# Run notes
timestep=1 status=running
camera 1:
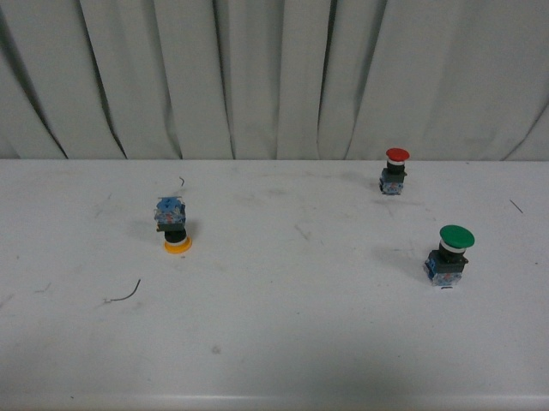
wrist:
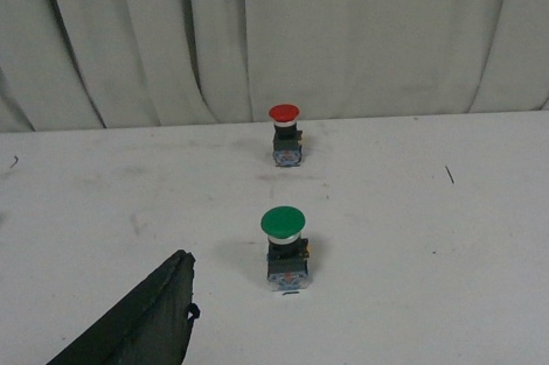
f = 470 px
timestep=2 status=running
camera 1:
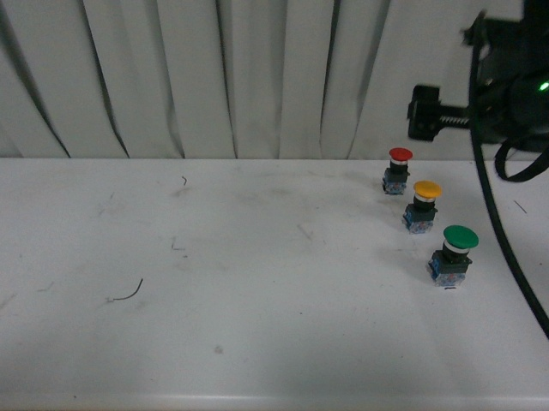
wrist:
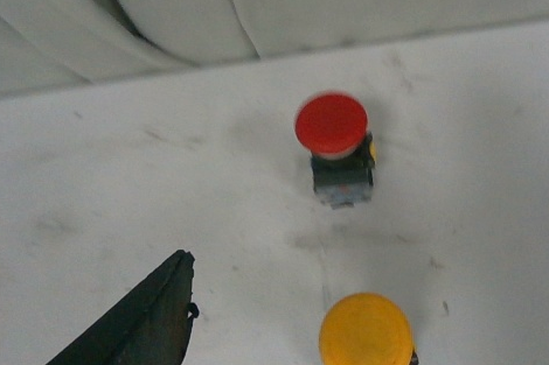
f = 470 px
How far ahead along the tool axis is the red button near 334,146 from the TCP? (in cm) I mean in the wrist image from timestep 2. about 13 centimeters
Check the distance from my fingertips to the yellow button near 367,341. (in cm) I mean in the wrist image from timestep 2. about 10 centimeters
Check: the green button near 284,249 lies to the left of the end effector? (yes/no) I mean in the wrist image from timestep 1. yes
